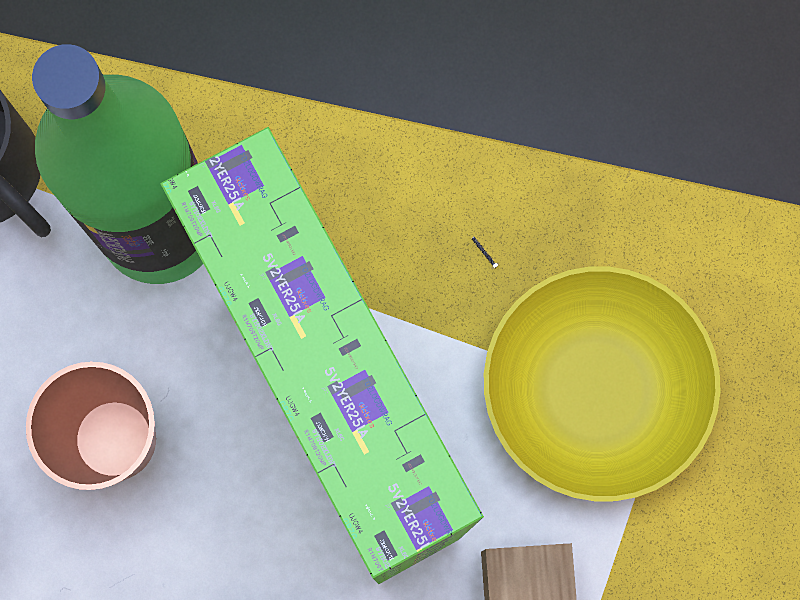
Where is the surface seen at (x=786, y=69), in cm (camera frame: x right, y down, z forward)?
(47.0, -28.0, 203.5)

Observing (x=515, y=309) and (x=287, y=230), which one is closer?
(x=287, y=230)

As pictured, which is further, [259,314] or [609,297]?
[609,297]

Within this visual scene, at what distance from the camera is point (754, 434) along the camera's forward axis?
3.361 feet

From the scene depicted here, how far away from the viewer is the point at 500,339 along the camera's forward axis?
1001 millimetres

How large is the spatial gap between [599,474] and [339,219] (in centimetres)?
22.5

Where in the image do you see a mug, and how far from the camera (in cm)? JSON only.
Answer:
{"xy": [18, 170], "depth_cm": 100.1}

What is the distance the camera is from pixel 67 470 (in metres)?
0.964

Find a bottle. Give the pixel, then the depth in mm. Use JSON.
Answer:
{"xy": [114, 163], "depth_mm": 823}

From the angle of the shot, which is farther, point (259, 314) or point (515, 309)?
point (515, 309)

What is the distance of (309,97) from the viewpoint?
2.027 m

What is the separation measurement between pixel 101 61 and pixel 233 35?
99.0 centimetres

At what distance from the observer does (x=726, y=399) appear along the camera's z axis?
1.028 m

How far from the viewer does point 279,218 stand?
0.749 m

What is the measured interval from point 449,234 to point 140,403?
0.219 meters

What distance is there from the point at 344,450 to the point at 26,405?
0.359 metres

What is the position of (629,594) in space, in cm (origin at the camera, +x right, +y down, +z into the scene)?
(13.8, 17.7, 100.7)

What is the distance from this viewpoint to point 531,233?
3.432ft

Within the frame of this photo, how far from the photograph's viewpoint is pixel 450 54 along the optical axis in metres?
2.037
